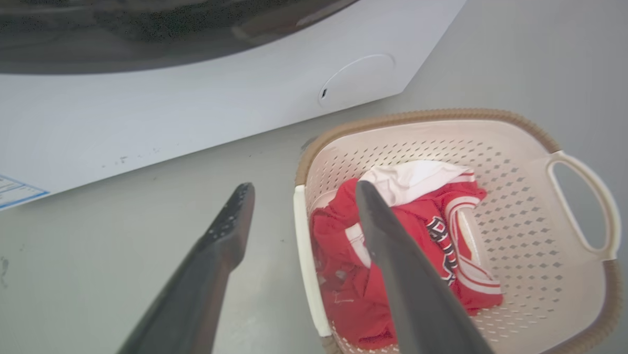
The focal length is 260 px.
Prompt: Which object, the point at [486, 190] or the point at [546, 344], has more distance to the camera?
Response: point at [486, 190]

Prompt: Using depth, how far is the point at [530, 332] from the point at [466, 134] (m)? Digits only.
Response: 0.227

Prompt: Let me check the distance from the point at [486, 190] to the point at [585, 289]. (in m) Digits only.
Response: 0.156

Prompt: please estimate depth for the point at [530, 332]
(in m) Digits only.
Response: 0.253

